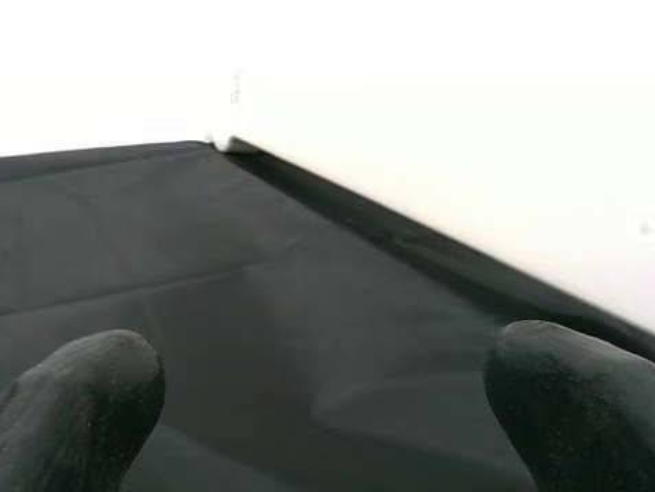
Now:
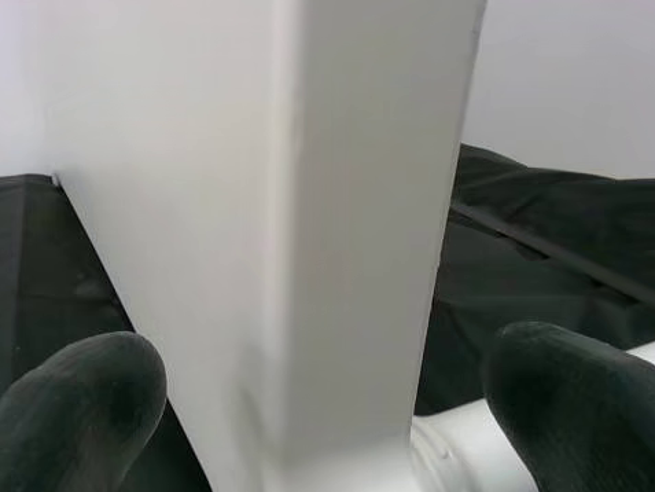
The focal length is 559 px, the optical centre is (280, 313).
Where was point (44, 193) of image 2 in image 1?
[216, 153]
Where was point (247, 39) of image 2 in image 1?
out of view
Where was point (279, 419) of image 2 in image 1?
out of view
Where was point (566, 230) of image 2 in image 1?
out of view
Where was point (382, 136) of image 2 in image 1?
out of view
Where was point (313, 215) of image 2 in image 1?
out of view
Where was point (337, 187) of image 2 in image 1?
out of view
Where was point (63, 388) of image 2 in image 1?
on the gripper
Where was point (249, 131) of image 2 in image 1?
out of view
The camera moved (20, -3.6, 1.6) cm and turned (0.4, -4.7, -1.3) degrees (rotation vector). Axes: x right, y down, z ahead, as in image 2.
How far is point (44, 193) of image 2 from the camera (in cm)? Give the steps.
Same point in image 1: (216, 153)
Lens distortion: small
With the camera's turn undone = (216, 153) rotated by (-0.4, 4.7, 1.3) degrees = (266, 157)
Shift in x = 266 - 44 = 222 px
Pixels from centre = 266 - 280 = -14 px
Depth = (focal length · move right - pixels from centre · move ahead) / shift = (559 · 20 - (-14) · 1.6) / 222 = (11180 - (-22.4)) / 222 = 11202.4 / 222 = 50.5 cm
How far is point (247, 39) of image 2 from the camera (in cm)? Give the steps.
Same point in image 1: out of view, so can't triangulate
Depth by eye ≈ 9.3 cm
